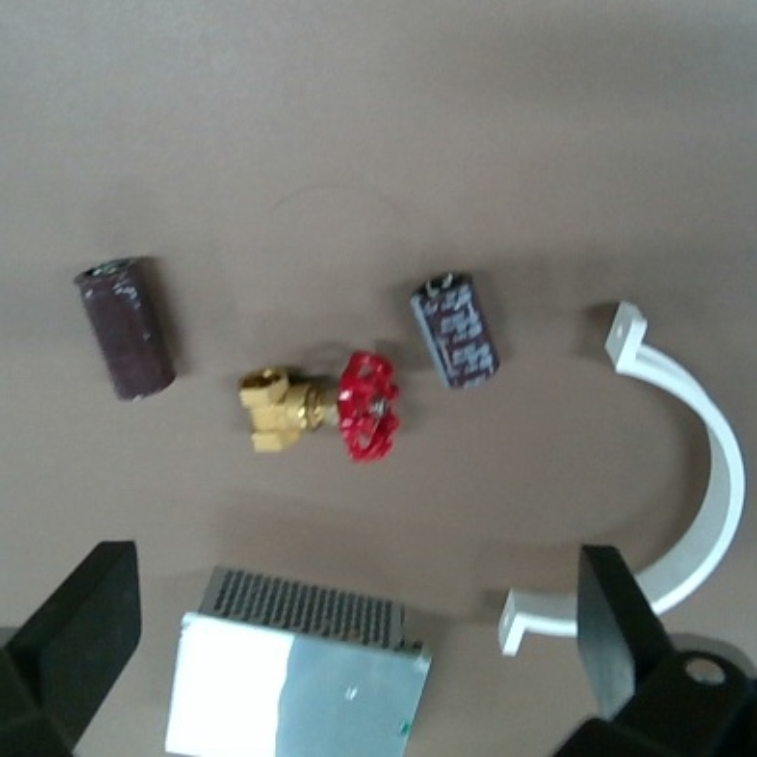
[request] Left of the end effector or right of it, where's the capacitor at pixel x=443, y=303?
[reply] right
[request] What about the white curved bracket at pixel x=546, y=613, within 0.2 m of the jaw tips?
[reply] no
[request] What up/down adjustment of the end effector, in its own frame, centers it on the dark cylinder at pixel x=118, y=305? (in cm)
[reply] 4.6 up
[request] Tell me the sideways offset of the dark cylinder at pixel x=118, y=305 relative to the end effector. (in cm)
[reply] 12.0 to the left
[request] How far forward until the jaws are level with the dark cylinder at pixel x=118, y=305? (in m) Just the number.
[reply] 0.178
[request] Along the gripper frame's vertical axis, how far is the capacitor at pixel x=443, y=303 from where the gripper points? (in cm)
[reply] 4.7 up
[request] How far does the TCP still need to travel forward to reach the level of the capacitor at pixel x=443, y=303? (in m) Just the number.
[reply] 0.170
